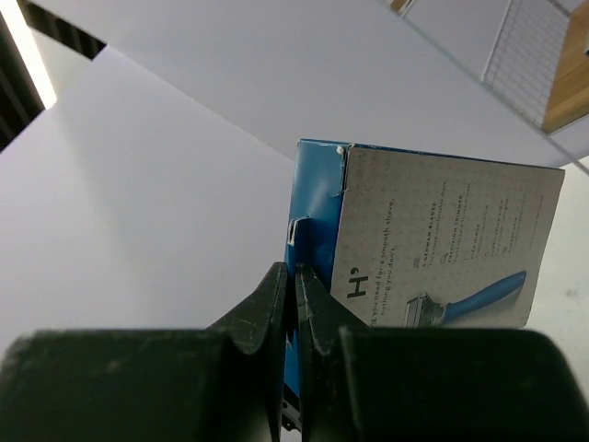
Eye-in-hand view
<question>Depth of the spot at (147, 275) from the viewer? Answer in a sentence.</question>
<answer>Its depth is about 79.9 cm.</answer>
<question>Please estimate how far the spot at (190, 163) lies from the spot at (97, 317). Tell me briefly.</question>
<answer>~40.5 cm</answer>
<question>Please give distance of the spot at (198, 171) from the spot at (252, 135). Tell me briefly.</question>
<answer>About 18.7 cm, straight-line.</answer>
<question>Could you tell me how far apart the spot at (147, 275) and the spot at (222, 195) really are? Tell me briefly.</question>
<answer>approx 25.8 cm</answer>
